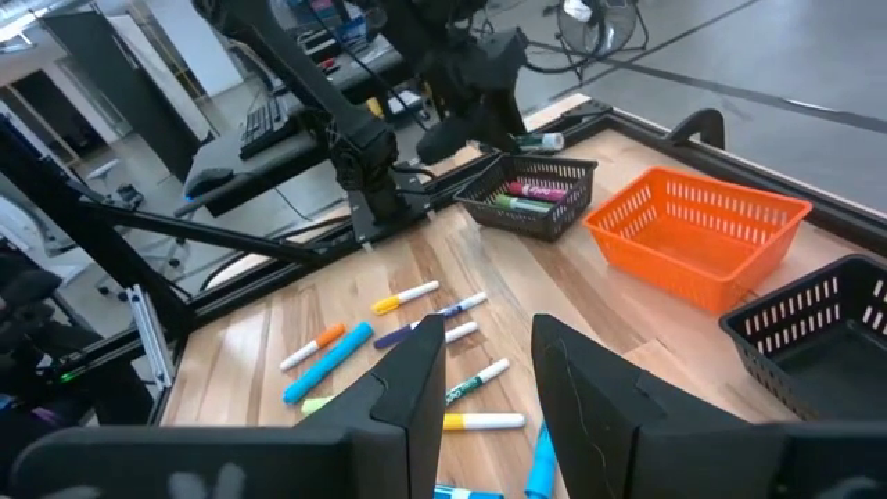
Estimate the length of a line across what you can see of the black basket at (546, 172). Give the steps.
Physical size ~ 16.8 cm
Opposite edges: (461, 190), (589, 202)
Size in pixels = sqrt((589 - 461)**2 + (202 - 190)**2) = 129 px
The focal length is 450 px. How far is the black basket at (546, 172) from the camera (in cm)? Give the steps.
Depth = focal length * physical size / size in pixels = 450 * 16.8 / 129 = 58.6 cm
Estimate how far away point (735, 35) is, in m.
2.809
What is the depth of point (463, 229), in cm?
62.5
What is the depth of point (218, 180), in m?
1.009
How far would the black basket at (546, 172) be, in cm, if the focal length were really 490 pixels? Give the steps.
Depth = focal length * physical size / size in pixels = 490 * 16.8 / 129 = 63.8 cm
